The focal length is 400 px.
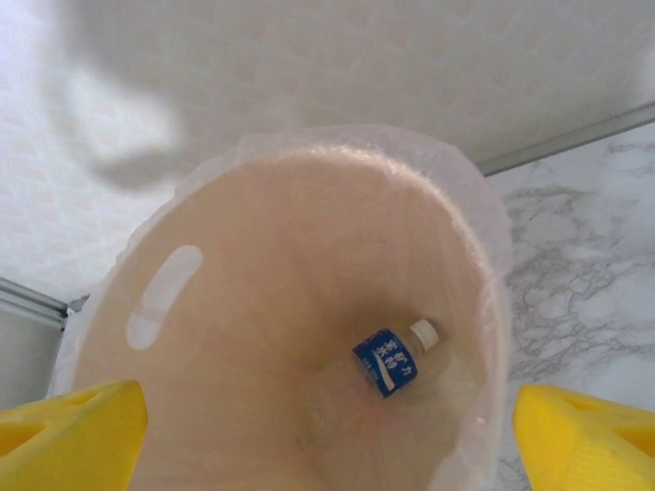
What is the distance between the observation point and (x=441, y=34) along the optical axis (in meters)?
0.410

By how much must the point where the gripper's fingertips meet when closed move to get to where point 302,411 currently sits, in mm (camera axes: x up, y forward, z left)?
(-151, 367, 29)

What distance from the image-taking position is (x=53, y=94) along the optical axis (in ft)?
1.388

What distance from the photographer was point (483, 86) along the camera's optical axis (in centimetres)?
47.0

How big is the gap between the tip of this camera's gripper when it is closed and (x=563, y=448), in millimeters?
48

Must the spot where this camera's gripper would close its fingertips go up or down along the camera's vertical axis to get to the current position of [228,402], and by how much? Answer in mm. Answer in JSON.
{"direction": "down", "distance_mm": 106}

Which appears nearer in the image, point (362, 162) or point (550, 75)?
point (362, 162)

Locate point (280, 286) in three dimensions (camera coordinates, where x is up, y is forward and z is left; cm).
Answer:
(-3.7, 39.5, 4.5)

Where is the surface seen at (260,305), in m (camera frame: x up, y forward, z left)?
(-0.055, 0.394, 0.065)

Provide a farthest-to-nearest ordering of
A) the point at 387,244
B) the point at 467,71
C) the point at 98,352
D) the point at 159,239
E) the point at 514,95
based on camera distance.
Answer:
the point at 514,95, the point at 467,71, the point at 387,244, the point at 159,239, the point at 98,352

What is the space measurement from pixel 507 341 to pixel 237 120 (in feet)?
1.330

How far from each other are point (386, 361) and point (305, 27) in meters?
0.346

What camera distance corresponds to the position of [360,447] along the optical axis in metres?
0.438

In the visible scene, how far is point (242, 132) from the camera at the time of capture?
19.34 inches

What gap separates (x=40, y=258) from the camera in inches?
26.74

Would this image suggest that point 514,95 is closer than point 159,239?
No

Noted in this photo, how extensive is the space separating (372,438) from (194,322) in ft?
0.779

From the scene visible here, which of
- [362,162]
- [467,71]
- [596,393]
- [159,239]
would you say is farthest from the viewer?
[467,71]

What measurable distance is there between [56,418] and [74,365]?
0.732 ft

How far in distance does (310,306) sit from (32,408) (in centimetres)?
36.1

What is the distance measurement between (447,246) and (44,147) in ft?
1.624

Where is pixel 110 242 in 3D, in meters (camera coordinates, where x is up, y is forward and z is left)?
(0.010, 0.657, 0.356)

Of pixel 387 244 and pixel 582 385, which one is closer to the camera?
pixel 387 244

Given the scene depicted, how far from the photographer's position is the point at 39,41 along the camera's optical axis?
1.237 ft

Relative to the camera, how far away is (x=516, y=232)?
49.4 centimetres

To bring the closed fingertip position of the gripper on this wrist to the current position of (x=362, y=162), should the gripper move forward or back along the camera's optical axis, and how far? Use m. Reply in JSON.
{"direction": "forward", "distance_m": 0.157}

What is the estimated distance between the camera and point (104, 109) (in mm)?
445
